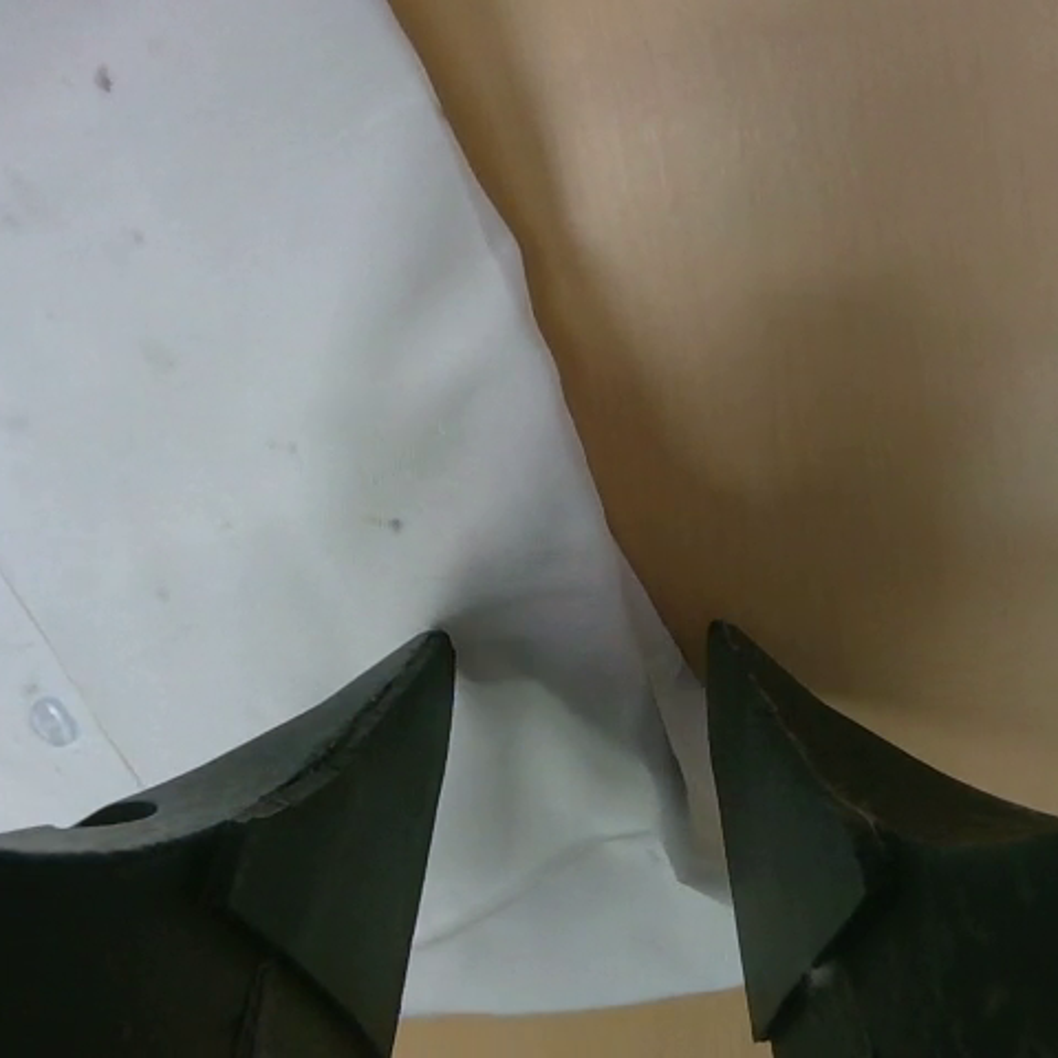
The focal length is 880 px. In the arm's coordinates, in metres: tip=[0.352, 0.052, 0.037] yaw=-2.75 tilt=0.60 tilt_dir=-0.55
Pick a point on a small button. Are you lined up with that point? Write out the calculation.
Small button: at (54, 721)
Going straight down, the gripper lands at: (578, 647)
Error right in the image ≈ -0.131 m
Error up in the image ≈ -0.042 m
Image right, in the arm's axes = (cos(yaw), sin(yaw)) = (cos(-2.75), sin(-2.75)) = (-0.924, -0.382)
Image up, in the arm's axes = (-sin(yaw), cos(yaw)) = (0.382, -0.924)
Move = error right × image right + error up × image up = -0.131 × (-0.924, -0.382) + (-0.042) × (0.382, -0.924) = (0.105, 0.089) m
Target = tip + move = (0.352, 0.052) + (0.105, 0.089) = (0.457, 0.141) m
Distance to move = √(0.105² + 0.089²) = 0.138 m
Lined up (within 0.02 m)? 0.138 ≥ 0.02, so no
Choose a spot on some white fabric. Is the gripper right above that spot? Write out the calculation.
White fabric: at (239, 435)
Going straight down, the gripper lands at: (578, 647)
Error right in the image ≈ -0.062 m
Error up in the image ≈ 0.032 m
Image right, in the arm's axes = (cos(yaw), sin(yaw)) = (cos(-2.75), sin(-2.75)) = (-0.924, -0.382)
Image up, in the arm's axes = (-sin(yaw), cos(yaw)) = (0.382, -0.924)
Move = error right × image right + error up × image up = -0.062 × (-0.924, -0.382) + 0.032 × (0.382, -0.924) = (0.070, -0.006) m
Target = tip + move = (0.352, 0.052) + (0.070, -0.006) = (0.422, 0.046) m
Distance to move = √(0.070² + (-0.006)²) = 0.070 m
Lined up (within 0.02 m)? 0.070 ≥ 0.02, so no
